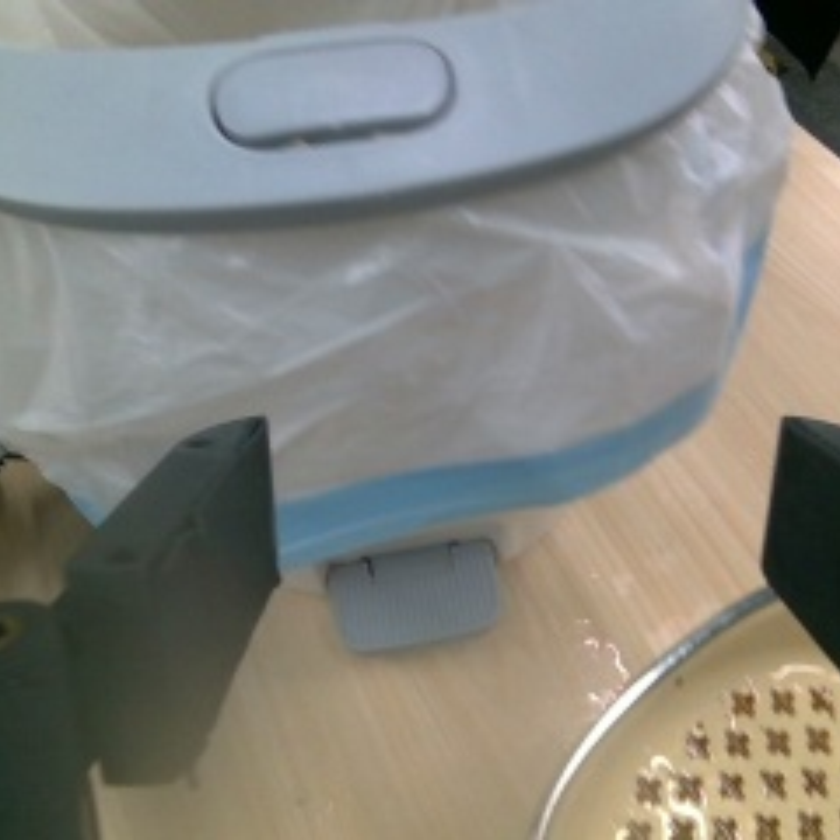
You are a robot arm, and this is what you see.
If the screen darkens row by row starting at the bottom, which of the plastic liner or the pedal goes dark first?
The pedal.
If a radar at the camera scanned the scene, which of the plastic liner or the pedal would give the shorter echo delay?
The plastic liner.
